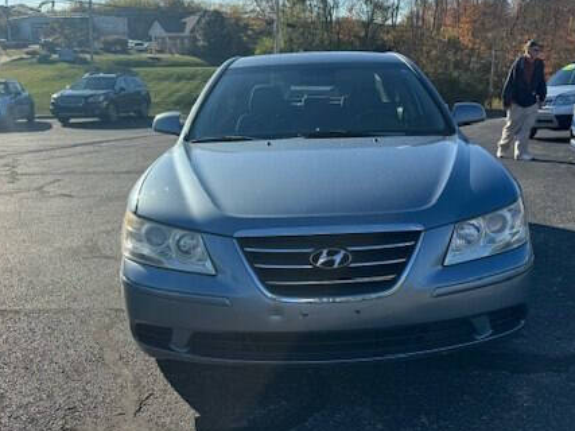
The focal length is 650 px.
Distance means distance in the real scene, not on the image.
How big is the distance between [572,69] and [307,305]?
1357 centimetres

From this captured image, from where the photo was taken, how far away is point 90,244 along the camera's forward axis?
235 inches

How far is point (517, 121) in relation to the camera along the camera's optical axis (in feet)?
32.8

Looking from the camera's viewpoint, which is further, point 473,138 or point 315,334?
point 473,138

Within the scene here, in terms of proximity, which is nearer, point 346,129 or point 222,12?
point 346,129

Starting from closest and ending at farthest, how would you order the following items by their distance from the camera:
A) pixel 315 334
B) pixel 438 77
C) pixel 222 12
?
pixel 315 334, pixel 438 77, pixel 222 12

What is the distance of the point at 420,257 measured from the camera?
2.61 meters

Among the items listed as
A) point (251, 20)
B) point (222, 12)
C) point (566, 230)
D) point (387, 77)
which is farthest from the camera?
point (222, 12)

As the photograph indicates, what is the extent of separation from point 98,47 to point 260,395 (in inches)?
3075

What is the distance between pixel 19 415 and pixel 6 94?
20807mm

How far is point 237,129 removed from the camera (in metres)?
3.99

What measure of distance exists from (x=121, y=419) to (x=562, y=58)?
43.1 m

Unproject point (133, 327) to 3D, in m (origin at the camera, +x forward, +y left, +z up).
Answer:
(2.88, 0.67, -0.49)

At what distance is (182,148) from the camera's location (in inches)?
147

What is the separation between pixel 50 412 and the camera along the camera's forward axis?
3.03 metres

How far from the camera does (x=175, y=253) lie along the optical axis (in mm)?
2793

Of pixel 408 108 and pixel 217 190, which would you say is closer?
pixel 217 190

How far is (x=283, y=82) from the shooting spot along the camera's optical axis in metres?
4.33

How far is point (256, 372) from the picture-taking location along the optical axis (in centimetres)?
329

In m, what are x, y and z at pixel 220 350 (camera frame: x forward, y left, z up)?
(2.73, 0.28, -0.56)

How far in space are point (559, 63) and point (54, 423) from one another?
4312 centimetres

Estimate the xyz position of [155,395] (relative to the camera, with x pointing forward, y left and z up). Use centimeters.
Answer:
(315, 63, -86)

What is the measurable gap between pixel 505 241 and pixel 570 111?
11.0m
